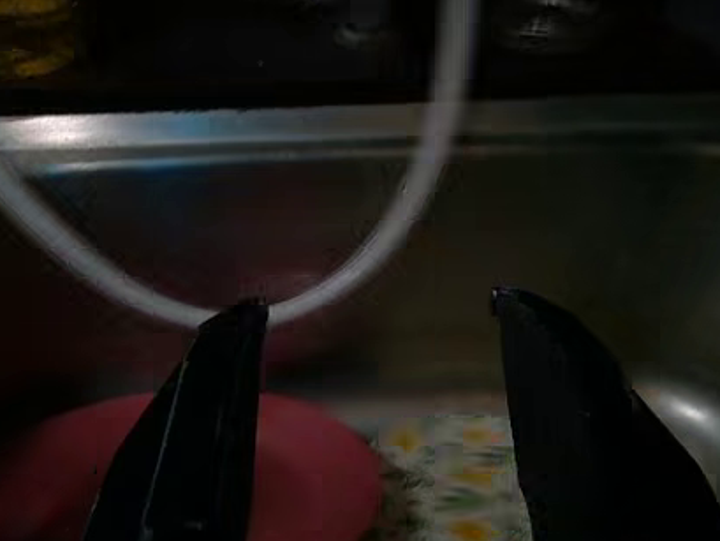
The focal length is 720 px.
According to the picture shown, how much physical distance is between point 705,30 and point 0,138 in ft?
1.319

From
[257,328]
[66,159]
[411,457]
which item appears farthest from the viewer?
[411,457]

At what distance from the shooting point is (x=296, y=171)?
14.83 inches

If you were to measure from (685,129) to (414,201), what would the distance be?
15.2 cm

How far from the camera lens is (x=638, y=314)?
44.0 centimetres

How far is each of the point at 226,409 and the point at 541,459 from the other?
39 millimetres

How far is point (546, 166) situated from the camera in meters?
0.387

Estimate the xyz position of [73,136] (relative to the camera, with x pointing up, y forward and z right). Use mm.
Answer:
(71, 366, -152)

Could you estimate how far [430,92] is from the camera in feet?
1.262

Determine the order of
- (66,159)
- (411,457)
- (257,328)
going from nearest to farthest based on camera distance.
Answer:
(257,328), (66,159), (411,457)

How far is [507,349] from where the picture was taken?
10.8 cm

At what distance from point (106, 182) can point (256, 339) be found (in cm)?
30.0

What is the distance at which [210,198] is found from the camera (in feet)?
1.241

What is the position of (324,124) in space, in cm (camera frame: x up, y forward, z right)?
(7.9, 37.9, -1.9)

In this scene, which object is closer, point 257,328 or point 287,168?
point 257,328

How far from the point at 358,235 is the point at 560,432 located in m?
0.314

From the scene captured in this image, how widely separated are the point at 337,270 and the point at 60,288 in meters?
0.152

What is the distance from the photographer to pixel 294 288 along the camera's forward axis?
1.347ft

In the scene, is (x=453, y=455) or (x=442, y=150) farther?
(x=453, y=455)

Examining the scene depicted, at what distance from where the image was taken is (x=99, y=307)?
15.43 inches

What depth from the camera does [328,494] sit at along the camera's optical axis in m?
0.394

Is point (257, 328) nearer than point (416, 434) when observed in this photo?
Yes

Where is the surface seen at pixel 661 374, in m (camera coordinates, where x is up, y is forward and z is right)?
(-0.063, 0.457, 0.185)
